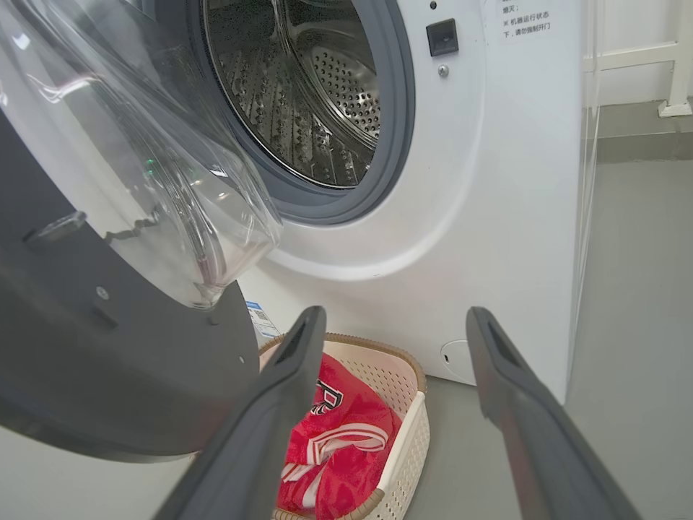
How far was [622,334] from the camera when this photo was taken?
0.461 m

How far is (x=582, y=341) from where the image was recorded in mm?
474

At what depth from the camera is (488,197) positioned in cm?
28.0

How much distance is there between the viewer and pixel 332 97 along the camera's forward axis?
63.1cm

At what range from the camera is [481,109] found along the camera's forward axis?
245 millimetres

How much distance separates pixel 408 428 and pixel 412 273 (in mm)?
157

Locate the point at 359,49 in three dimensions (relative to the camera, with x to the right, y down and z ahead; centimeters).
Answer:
(2.1, -33.7, 56.0)

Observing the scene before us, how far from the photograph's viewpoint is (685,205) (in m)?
0.587

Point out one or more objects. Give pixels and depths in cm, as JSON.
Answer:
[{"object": "clothes", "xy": [341, 440], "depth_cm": 43.4}, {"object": "basket", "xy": [413, 426], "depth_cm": 35.8}, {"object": "bare steel drum", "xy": [305, 87], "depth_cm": 62.1}, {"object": "white wall rail", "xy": [680, 71], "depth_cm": 65.5}]

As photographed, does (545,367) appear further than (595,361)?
No

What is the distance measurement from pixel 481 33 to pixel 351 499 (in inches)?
17.45

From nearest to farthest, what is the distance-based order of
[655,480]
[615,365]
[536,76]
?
[536,76], [655,480], [615,365]

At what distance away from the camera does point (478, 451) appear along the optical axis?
42.2 cm

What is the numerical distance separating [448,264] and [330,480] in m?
0.282

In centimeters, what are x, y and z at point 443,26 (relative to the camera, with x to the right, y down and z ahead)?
(6.6, -16.0, 23.3)

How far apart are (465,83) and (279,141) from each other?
391 mm

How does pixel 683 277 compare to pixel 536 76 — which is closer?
pixel 536 76

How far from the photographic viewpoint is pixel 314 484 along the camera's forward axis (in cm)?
42.0
